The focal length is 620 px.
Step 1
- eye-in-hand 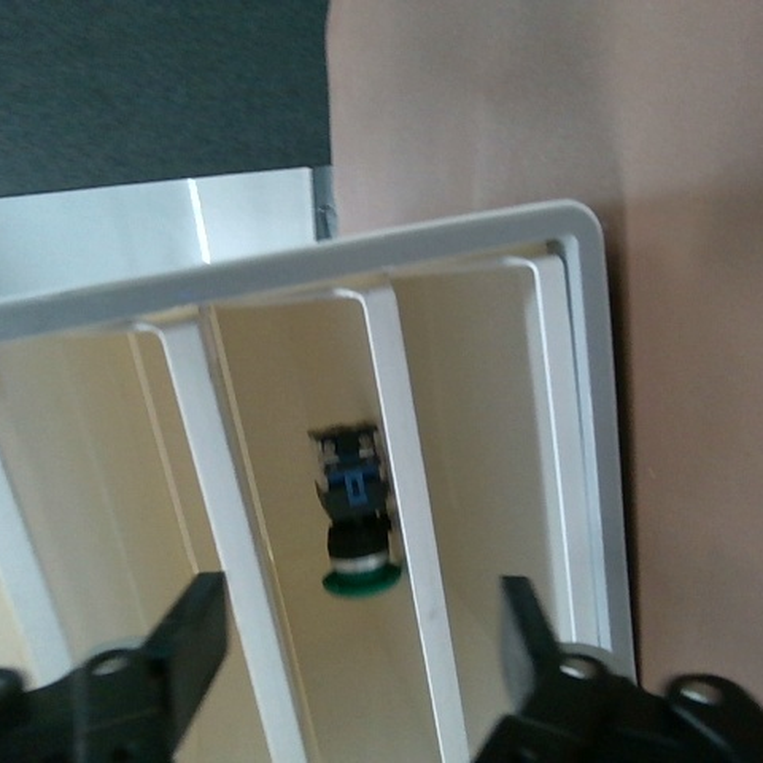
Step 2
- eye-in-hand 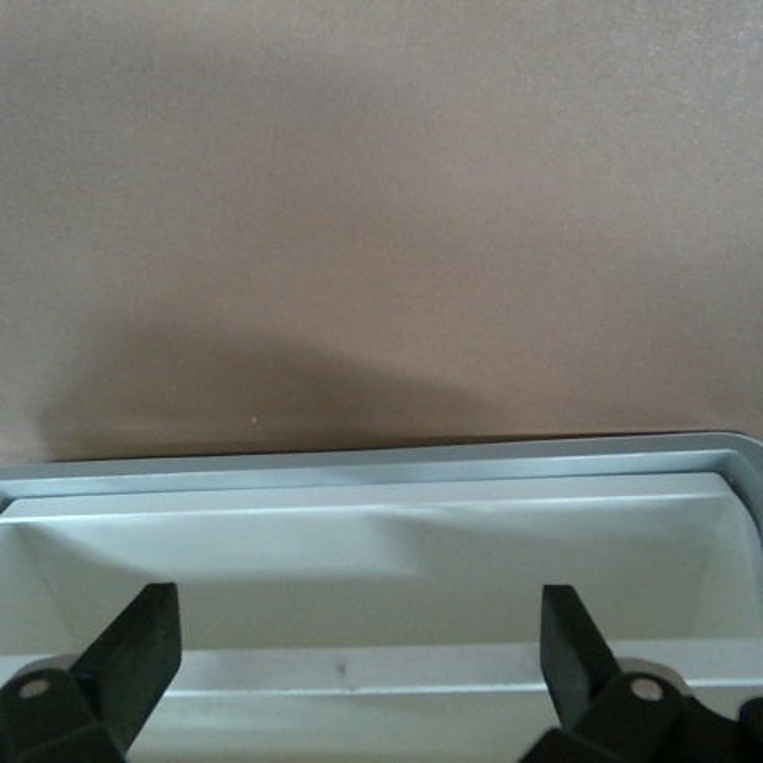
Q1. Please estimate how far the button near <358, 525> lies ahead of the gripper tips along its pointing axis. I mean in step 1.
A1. 110 mm.

